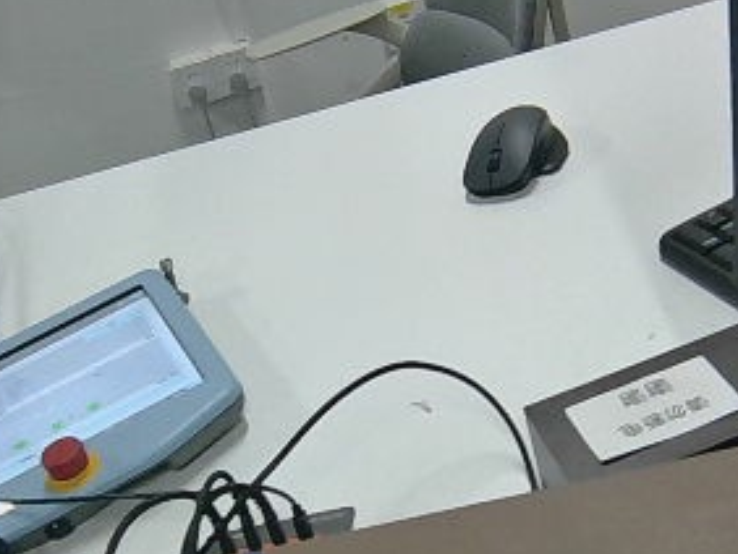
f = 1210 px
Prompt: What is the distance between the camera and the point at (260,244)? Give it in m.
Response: Maybe 1.018 metres.

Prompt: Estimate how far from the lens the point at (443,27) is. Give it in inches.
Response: Depth: 63.3 inches.

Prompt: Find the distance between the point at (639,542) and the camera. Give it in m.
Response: It's 0.509 metres away.

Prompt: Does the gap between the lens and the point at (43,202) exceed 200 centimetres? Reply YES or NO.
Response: NO

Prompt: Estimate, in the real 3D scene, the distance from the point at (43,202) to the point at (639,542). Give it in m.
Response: approx 0.841 metres

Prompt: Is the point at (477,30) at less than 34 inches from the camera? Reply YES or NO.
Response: NO

